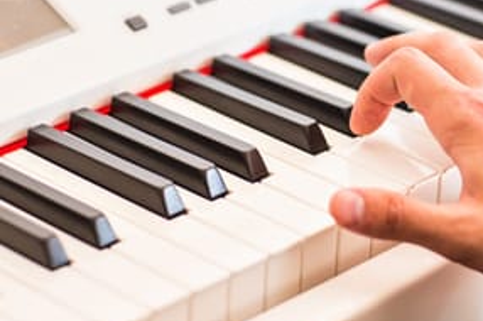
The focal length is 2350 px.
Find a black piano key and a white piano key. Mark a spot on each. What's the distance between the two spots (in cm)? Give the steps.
Black piano key: pixel (107, 171), depth ≈ 103.6 cm
White piano key: pixel (311, 166), depth ≈ 107.3 cm
Offset across the image ≈ 8.8 cm
Depth offset = 107.3 - 103.6 = 3.7 cm
Total distance = √(offset across the image² + depth offset²) = √(8.8² + 3.7²) = 9.5 cm
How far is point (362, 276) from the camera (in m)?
1.038
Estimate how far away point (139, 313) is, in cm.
95.0
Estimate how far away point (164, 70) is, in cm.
113.8
